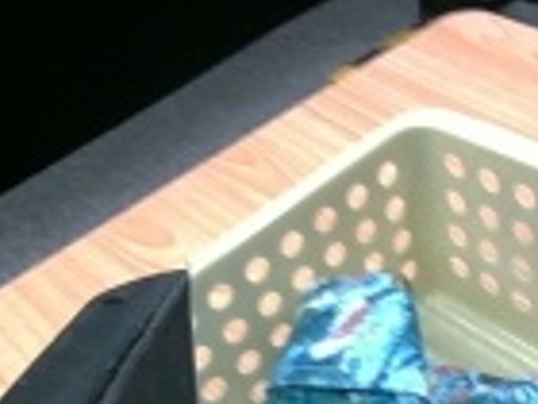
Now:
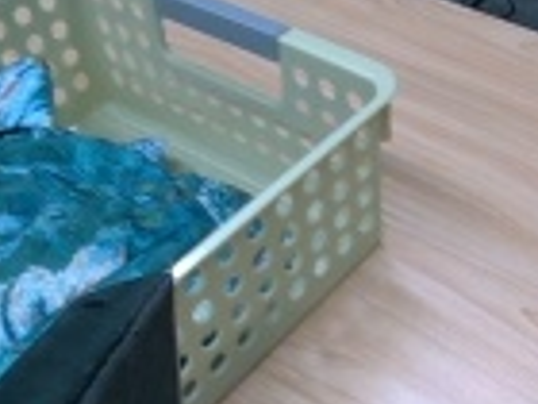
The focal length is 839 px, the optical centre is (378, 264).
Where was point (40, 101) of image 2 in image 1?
[408, 350]
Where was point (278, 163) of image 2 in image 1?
out of view
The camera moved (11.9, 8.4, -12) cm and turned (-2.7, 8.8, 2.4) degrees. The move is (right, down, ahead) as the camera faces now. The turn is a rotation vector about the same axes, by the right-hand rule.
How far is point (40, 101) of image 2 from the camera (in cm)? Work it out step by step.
Same point in image 1: (408, 350)
Lens distortion: small
With the camera's turn undone = (408, 350) rotated by (2.7, -8.8, -2.4) degrees = (282, 312)
Shift in x = 282 − 40 = 242 px
Pixels from centre = 282 − 378 = -96 px
Depth = (focal length × move right − pixels from centre × move ahead) / shift = (839 × 11.9 − (-96) × (-12)) / 242 = (9984.1 − 1152) / 242 = 8832.1 / 242 = 36.5 cm
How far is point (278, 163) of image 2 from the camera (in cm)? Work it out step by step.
Same point in image 1: out of view, so can't triangulate
Depth ≈ 39.6 cm
